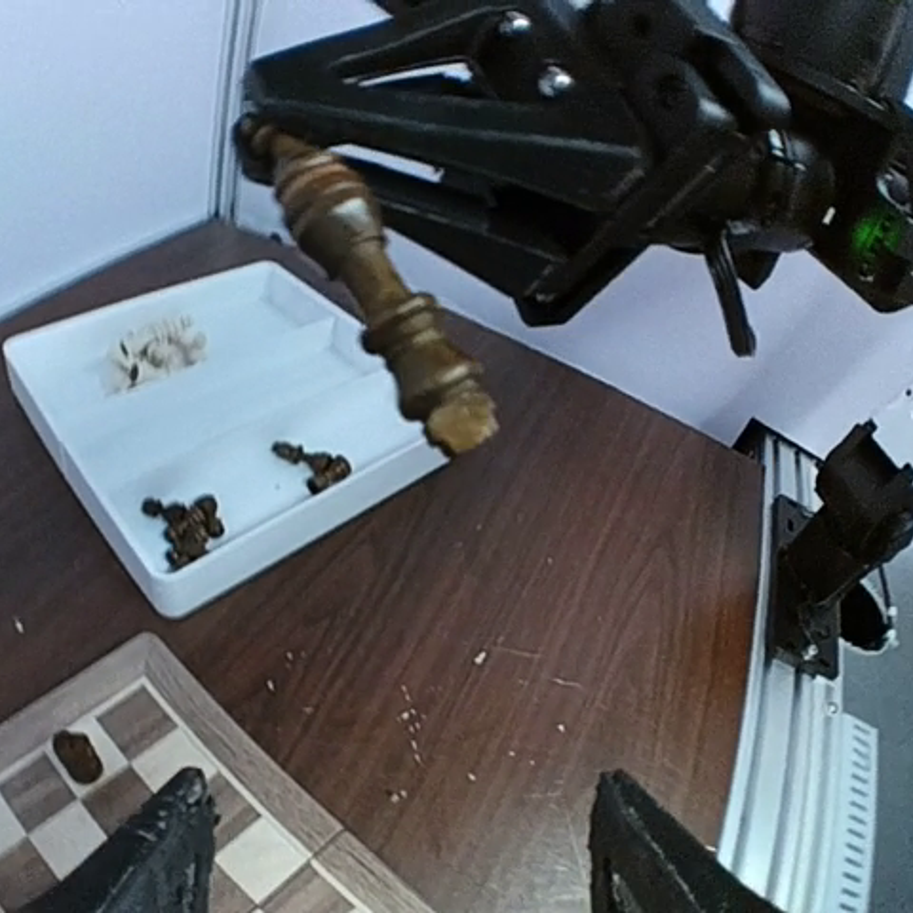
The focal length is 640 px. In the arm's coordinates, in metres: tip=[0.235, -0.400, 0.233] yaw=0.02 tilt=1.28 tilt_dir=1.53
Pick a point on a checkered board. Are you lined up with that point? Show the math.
Checkered board: pixel (27, 826)
Where the gripper would land, going straight down: below the image
Gap right in the image ≈ -0.136 m
Gap up in the image ≈ 0.029 m
Image right, in the arm's axes = (cos(yaw), sin(yaw)) = (cos(0.02), sin(0.02)) = (1.000, 0.020)
Image up, in the arm's axes = (-sin(yaw), cos(yaw)) = (-0.020, 1.000)
Move = gap right * image right + gap up * image up = -0.136 * (1.000, 0.020) + 0.029 * (-0.020, 1.000) = (-0.137, 0.026) m
New position = tip + move = (0.235, -0.400) + (-0.137, 0.026) = (0.098, -0.374) m
Length of the move = sqrt((-0.137)^2 + 0.026^2) = 0.139 m
Lined up (within 0.02 m)? 0.139 >= 0.02, so no
